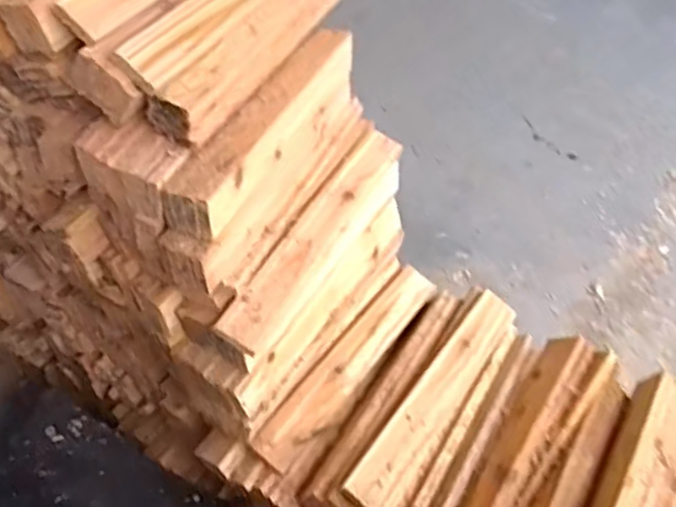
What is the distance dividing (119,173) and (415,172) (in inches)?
82.28

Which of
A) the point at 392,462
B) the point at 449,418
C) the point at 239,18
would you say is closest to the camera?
the point at 239,18

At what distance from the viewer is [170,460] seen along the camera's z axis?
124.4cm

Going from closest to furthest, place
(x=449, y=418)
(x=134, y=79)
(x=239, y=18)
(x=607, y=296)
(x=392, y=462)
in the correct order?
(x=134, y=79) → (x=239, y=18) → (x=392, y=462) → (x=449, y=418) → (x=607, y=296)

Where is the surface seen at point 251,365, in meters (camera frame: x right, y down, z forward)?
(-0.135, 0.171, 1.023)

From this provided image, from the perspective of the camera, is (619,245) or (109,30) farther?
(619,245)

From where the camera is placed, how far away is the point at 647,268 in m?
2.741

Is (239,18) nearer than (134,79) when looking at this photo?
No

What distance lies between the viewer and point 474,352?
1276 mm

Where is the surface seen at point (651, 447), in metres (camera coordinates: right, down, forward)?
(0.504, 0.314, 1.186)

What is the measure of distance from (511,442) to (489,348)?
169 mm

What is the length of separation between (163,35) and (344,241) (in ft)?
1.529

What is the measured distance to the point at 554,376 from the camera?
127.1cm

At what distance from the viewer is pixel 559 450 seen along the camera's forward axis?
3.937ft

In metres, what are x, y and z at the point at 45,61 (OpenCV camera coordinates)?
(-0.404, -0.267, 0.877)

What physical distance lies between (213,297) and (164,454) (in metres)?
0.449

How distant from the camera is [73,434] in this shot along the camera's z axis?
123.5 cm

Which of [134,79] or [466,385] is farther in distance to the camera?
[466,385]

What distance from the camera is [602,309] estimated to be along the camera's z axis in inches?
102.20

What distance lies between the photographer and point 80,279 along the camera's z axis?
1118 mm

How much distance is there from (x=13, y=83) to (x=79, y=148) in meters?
0.181

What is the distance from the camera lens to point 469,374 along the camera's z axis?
49.60 inches

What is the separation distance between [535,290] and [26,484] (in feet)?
6.386
